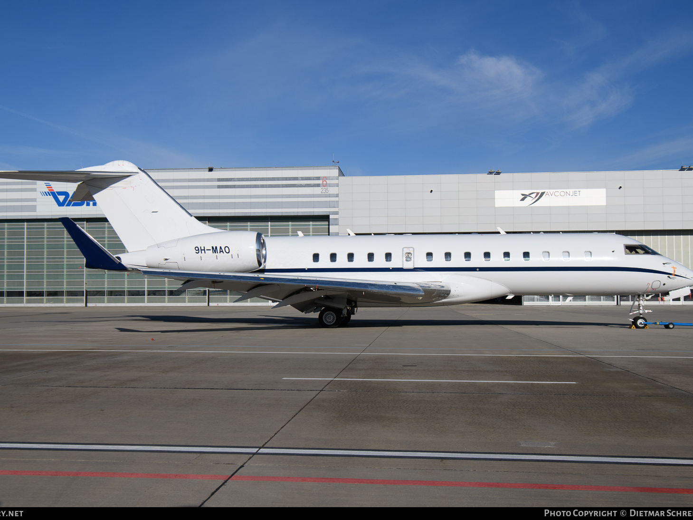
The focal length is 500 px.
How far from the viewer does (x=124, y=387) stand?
7516mm

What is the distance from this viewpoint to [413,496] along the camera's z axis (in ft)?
12.0

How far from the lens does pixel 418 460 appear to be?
14.5 feet

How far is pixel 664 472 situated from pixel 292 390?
468cm

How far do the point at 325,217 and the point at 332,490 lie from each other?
1445 inches

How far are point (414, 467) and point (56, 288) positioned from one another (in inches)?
1688

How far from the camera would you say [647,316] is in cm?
2591

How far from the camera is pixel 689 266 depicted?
39041 mm

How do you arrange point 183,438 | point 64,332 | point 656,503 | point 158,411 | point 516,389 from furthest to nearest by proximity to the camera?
point 64,332, point 516,389, point 158,411, point 183,438, point 656,503

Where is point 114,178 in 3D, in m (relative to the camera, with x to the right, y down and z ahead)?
(-8.43, -2.94, 17.88)

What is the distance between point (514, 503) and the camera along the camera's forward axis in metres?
3.54

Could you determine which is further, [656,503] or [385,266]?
[385,266]

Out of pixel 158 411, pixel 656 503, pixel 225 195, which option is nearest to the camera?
pixel 656 503

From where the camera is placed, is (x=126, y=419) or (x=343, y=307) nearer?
(x=126, y=419)

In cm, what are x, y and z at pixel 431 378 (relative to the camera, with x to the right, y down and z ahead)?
(141, 197, 834)

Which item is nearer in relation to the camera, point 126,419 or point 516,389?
point 126,419

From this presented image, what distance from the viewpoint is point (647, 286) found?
57.3 ft

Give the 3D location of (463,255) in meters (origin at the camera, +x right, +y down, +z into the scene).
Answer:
(4.20, -0.14, 18.02)

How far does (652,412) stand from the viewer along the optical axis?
613cm

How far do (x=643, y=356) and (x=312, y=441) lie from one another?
29.6 ft

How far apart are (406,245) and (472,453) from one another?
14072mm

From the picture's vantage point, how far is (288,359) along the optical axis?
1045 cm

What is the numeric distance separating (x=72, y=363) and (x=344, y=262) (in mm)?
10546
